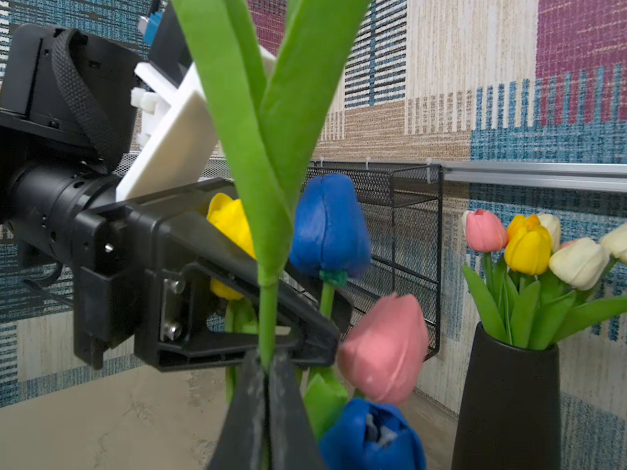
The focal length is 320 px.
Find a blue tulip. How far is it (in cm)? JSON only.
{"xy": [332, 235], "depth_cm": 12.3}
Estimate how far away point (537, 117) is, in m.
0.447
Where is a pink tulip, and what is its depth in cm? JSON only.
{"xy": [383, 348], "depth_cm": 12.2}
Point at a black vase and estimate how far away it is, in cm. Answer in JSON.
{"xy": [507, 436], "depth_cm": 32.2}
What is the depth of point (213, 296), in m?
0.151
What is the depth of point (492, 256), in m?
0.354
